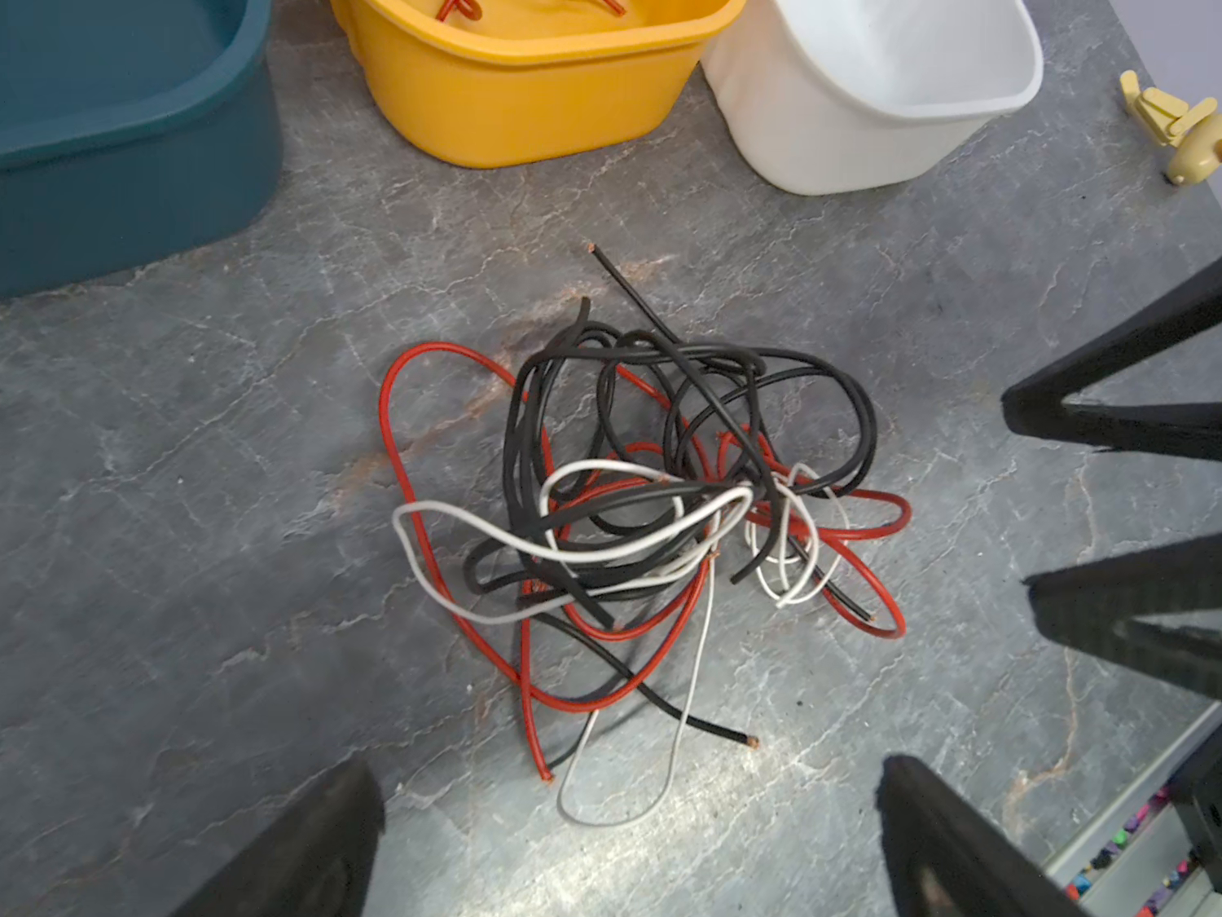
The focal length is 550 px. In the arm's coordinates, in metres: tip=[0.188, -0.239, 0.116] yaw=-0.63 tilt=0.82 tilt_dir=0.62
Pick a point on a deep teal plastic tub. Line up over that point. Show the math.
Deep teal plastic tub: at (55, 140)
Where the gripper would land: (513, 731)
Offset right in the picture: about -0.124 m
Offset up in the picture: about 0.130 m
Picture right, in the arm's axes = (cos(yaw), sin(yaw)) = (cos(-0.63), sin(-0.63)) = (0.808, -0.589)
Picture up, in the arm's axes = (-sin(yaw), cos(yaw)) = (0.589, 0.808)
Move = offset right * picture right + offset up * picture up = -0.124 * (0.808, -0.589) + 0.130 * (0.589, 0.808) = (-0.024, 0.178) m
Goal = tip + move = (0.188, -0.239) + (-0.024, 0.178) = (0.164, -0.061) m
Distance to move = sqrt((-0.024)^2 + 0.178^2) = 0.180 m
Already lined up (within 0.02 m)? 0.180 >= 0.02, so no
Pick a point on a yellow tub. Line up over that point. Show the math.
Yellow tub: at (550, 79)
Where the gripper would land: (513, 731)
Offset right in the picture: about -0.007 m (measured parallel to the ground, though from here the point appears right of the landing spot)
Offset up in the picture: about 0.204 m
Picture right, in the arm's axes = (cos(yaw), sin(yaw)) = (cos(-0.63), sin(-0.63)) = (0.808, -0.589)
Picture up, in the arm's axes = (-sin(yaw), cos(yaw)) = (0.589, 0.808)
Move = offset right * picture right + offset up * picture up = -0.007 * (0.808, -0.589) + 0.204 * (0.589, 0.808) = (0.114, 0.169) m
Goal = tip + move = (0.188, -0.239) + (0.114, 0.169) = (0.302, -0.070) m
Distance to move = sqrt(0.114^2 + 0.169^2) = 0.204 m
Already lined up (within 0.02 m)? 0.204 >= 0.02, so no
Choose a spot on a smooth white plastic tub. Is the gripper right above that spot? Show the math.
Smooth white plastic tub: at (876, 116)
Where the gripper would land: (513, 731)
Offset right in the picture: about 0.127 m
Offset up in the picture: about 0.223 m
Picture right, in the arm's axes = (cos(yaw), sin(yaw)) = (cos(-0.63), sin(-0.63)) = (0.808, -0.589)
Picture up, in the arm's axes = (-sin(yaw), cos(yaw)) = (0.589, 0.808)
Move = offset right * picture right + offset up * picture up = 0.127 * (0.808, -0.589) + 0.223 * (0.589, 0.808) = (0.234, 0.105) m
Goal = tip + move = (0.188, -0.239) + (0.234, 0.105) = (0.422, -0.134) m
Distance to move = sqrt(0.234^2 + 0.105^2) = 0.256 m
Lined up (within 0.02 m)? 0.256 >= 0.02, so no
